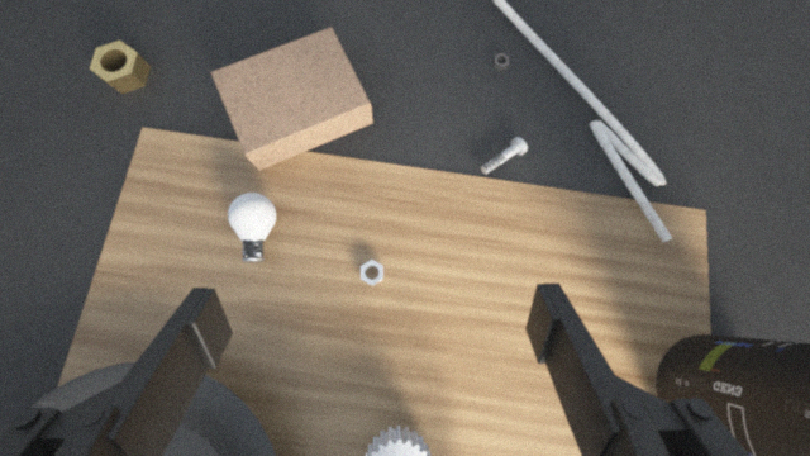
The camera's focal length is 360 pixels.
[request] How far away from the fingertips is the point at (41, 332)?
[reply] The separation between the fingertips and the point at (41, 332) measures 21.3 cm.
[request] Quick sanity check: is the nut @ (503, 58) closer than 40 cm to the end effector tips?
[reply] Yes
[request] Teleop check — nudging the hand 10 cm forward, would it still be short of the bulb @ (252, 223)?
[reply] No
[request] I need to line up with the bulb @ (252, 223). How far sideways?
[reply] To line the gripper up with the bulb @ (252, 223), it needs to move 7.3 cm to the left.
